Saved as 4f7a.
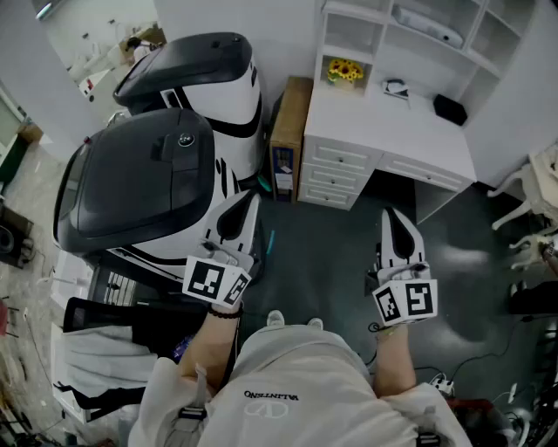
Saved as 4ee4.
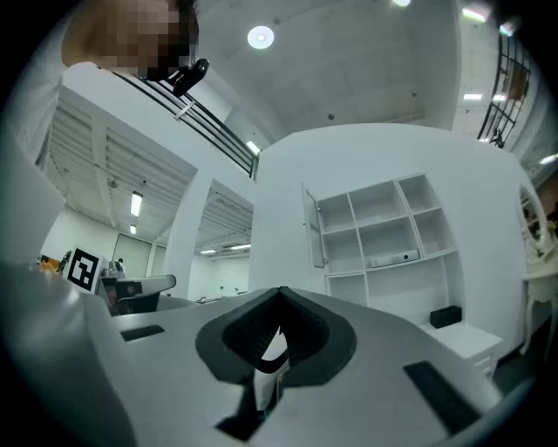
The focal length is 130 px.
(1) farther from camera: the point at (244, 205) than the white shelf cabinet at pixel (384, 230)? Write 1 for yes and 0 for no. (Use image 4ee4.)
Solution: 1
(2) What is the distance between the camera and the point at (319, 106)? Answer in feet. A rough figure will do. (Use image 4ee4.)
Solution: The camera sees the point at (319, 106) at a depth of 11 ft.
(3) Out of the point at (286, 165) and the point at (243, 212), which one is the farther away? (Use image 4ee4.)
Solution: Of the point at (286, 165) and the point at (243, 212), the more remote from the camera is the point at (243, 212).
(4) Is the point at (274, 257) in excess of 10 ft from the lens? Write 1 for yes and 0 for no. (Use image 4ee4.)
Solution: 0
